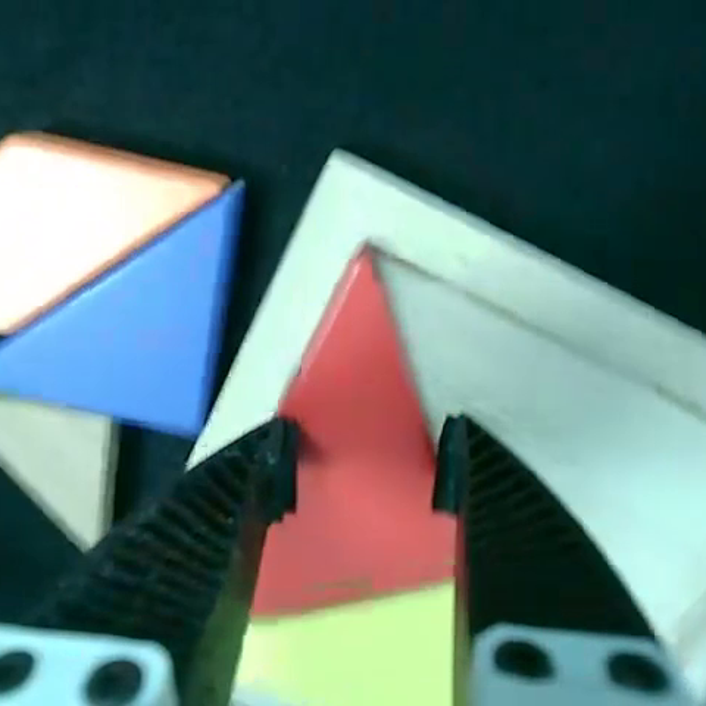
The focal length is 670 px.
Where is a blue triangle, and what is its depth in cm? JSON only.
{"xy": [136, 346], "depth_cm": 12.4}
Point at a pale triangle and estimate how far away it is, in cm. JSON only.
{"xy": [47, 449], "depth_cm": 13.3}
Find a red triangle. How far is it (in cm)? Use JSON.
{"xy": [349, 346], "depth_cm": 12.2}
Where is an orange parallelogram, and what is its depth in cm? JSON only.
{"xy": [27, 221], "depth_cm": 11.7}
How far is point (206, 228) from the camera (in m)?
0.114
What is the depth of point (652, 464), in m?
0.132
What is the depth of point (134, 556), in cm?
9.2
